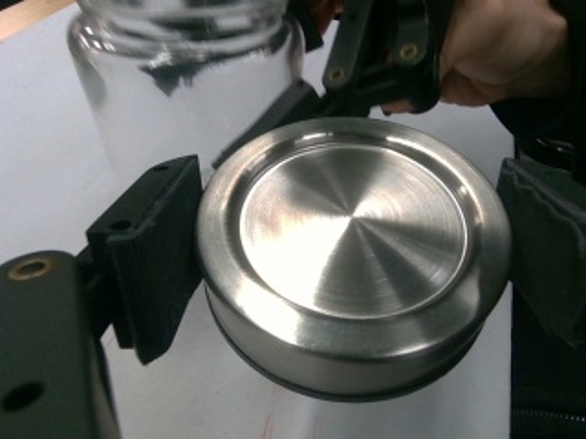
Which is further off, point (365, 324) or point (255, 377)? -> point (255, 377)
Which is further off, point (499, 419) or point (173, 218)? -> point (499, 419)
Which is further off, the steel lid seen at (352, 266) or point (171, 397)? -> point (171, 397)
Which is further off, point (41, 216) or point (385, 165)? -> point (41, 216)
